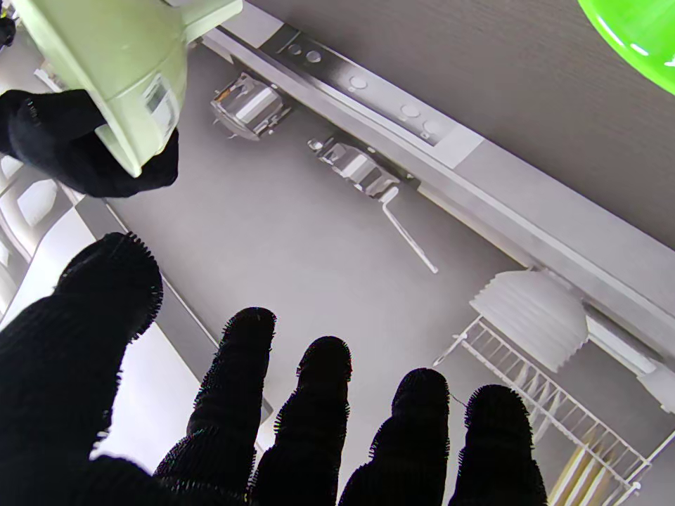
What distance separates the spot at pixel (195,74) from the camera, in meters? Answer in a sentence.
The spot at pixel (195,74) is at a depth of 0.695 meters.
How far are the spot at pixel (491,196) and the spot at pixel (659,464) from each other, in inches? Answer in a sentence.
The distance of the spot at pixel (491,196) from the spot at pixel (659,464) is about 12.2 inches.
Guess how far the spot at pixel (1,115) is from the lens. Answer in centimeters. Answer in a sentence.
The spot at pixel (1,115) is at a depth of 23.3 centimeters.
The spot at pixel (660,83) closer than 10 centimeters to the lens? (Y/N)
N
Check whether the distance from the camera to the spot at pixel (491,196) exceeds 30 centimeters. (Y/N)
Y
